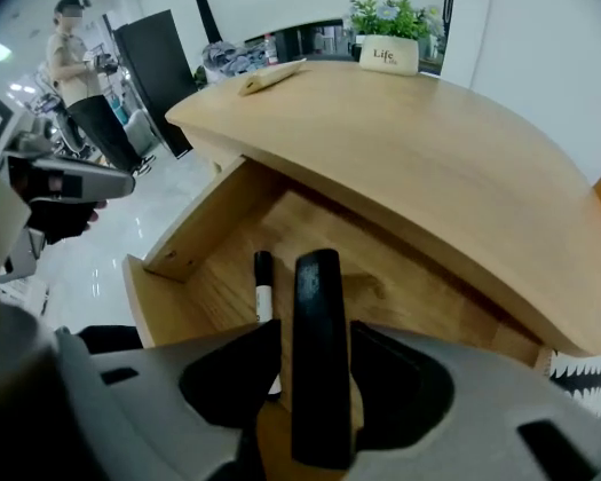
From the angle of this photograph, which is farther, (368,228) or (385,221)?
(368,228)

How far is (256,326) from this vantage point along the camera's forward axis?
8.5 cm

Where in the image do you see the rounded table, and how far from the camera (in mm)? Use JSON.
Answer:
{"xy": [427, 143], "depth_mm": 94}

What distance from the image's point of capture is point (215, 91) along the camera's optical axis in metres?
0.320

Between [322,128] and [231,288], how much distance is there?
0.183 metres

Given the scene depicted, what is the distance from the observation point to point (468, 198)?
6.6 cm

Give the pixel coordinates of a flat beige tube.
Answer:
(271, 76)

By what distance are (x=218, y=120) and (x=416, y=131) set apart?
0.673ft

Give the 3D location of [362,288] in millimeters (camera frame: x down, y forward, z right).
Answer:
(47, 159, 60)

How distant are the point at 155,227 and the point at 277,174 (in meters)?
0.944

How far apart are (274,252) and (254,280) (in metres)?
0.038

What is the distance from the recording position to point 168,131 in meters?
0.993

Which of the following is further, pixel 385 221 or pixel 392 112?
pixel 392 112

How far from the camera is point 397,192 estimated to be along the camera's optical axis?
74 mm

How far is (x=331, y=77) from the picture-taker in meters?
0.226

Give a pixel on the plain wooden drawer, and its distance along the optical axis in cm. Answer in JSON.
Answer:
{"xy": [194, 225], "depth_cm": 17.8}

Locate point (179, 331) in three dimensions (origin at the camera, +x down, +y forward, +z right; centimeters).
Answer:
(8.4, 13.4, -11.4)

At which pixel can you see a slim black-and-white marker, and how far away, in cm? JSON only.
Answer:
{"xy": [263, 288], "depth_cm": 16.9}

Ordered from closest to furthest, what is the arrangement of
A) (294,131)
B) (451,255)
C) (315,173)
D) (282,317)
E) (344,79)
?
1. (451,255)
2. (315,173)
3. (294,131)
4. (282,317)
5. (344,79)

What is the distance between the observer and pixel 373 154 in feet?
0.303

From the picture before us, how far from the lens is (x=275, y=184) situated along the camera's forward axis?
0.239 m
